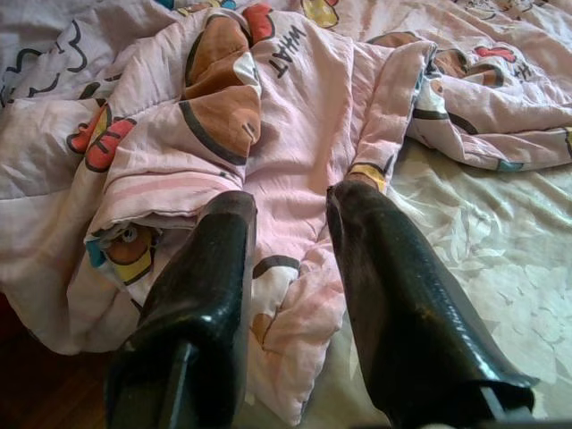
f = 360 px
The z-distance from the camera to the spot at (189, 240) is 0.072 m.
Of the spot at (544, 50) and the spot at (352, 52), the one sitting further away is the spot at (544, 50).
Seen from the camera, the spot at (249, 69) lies at a depth of 0.355 m.
